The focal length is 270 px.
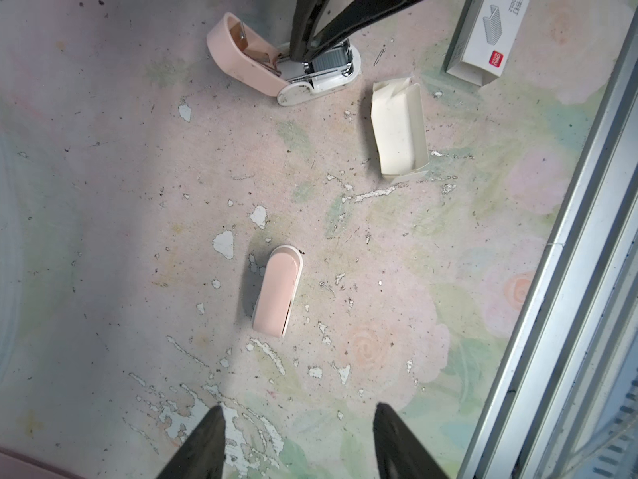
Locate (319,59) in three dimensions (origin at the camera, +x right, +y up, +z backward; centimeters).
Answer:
(-0.1, 8.9, -15.2)

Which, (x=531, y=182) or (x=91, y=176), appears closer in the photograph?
(x=91, y=176)

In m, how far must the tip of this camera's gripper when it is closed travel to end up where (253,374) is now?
0.145

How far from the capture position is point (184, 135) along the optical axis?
0.687 ft

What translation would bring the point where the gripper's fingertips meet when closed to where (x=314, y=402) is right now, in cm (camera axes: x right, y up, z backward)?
(0.4, -7.2, -13.2)

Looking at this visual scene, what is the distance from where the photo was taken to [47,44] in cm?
20.1

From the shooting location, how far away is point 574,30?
0.747ft

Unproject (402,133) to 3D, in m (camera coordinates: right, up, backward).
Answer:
(0.063, 0.075, -0.220)

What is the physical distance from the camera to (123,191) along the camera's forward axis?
207 mm

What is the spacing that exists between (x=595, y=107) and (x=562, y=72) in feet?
0.116

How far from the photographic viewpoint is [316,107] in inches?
8.49

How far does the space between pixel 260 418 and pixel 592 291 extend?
29.1 centimetres

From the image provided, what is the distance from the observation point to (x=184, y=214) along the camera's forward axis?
211 millimetres

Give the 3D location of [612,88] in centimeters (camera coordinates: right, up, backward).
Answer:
(21.8, 10.5, -23.1)

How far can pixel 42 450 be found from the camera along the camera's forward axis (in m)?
0.206

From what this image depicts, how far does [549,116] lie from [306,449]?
31.7 cm

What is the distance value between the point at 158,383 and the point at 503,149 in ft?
1.090

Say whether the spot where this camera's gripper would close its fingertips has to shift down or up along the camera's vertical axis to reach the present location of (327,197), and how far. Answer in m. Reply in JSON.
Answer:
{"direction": "up", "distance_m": 0.088}

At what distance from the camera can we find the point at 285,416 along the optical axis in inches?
8.65

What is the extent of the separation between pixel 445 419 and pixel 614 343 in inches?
5.81

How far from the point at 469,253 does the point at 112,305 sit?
29.7 cm

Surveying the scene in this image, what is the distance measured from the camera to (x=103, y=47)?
204 mm

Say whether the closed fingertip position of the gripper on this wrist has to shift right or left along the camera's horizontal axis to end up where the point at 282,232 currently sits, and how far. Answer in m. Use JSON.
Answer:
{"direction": "left", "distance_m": 0.023}
